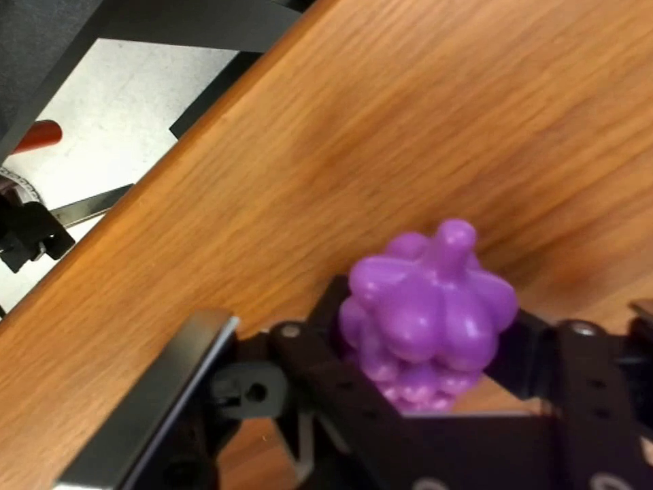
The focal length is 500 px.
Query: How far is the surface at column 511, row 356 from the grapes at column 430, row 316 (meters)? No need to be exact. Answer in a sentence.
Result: A string stretched from the surface at column 511, row 356 to the grapes at column 430, row 316 would measure 0.02 meters.
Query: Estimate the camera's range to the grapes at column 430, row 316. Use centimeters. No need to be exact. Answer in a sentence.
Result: In this image, the depth of the grapes at column 430, row 316 is roughly 12 centimeters.
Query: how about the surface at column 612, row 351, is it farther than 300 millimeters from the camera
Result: No.
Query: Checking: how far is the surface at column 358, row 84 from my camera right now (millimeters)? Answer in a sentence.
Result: In this image, the depth of the surface at column 358, row 84 is roughly 149 millimeters.
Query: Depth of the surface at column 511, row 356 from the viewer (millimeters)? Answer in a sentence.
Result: The camera is separated from the surface at column 511, row 356 by 105 millimeters.
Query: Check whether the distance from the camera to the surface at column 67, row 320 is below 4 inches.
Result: No.
